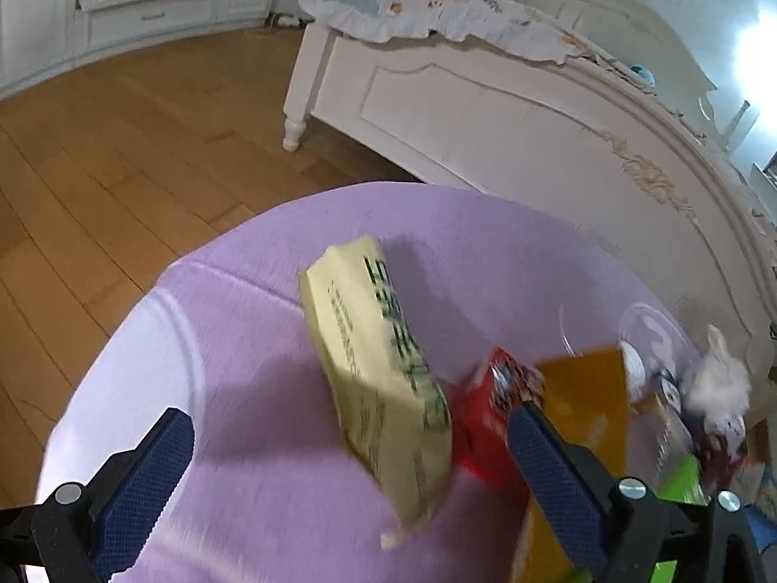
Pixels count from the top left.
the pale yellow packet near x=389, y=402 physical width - 40 mm
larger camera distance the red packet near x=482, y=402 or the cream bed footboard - the cream bed footboard
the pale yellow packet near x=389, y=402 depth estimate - 140 mm
